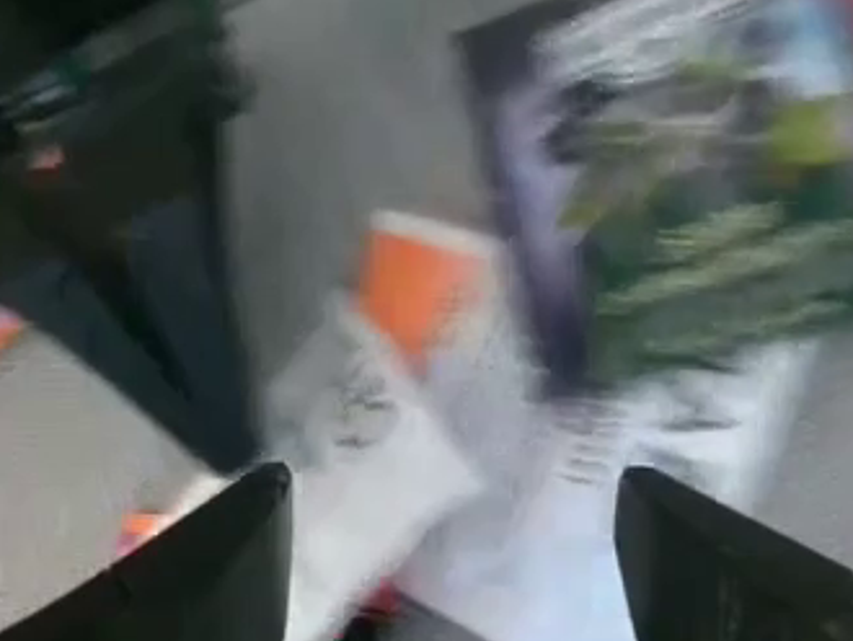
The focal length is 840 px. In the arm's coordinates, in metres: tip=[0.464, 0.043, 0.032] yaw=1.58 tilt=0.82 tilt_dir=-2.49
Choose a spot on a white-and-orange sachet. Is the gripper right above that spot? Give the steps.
White-and-orange sachet: pixel (363, 474)
Going straight down, the gripper lands at: (552, 537)
Error right in the picture ≈ -0.034 m
Error up in the picture ≈ 0.012 m
Picture right, in the arm's axes = (cos(yaw), sin(yaw)) = (cos(1.58), sin(1.58)) = (-0.009, 1.000)
Picture up, in the arm's axes = (-sin(yaw), cos(yaw)) = (-1.000, -0.009)
Move = error right × picture right + error up × picture up = -0.034 × (-0.009, 1.000) + 0.012 × (-1.000, -0.009) = (-0.012, -0.034) m
Goal = tip + move = (0.464, 0.043) + (-0.012, -0.034) = (0.452, 0.009) m
Distance to move = √((-0.012)² + (-0.034)²) = 0.036 m
Lined up (within 0.02 m)? 0.036 ≥ 0.02, so no
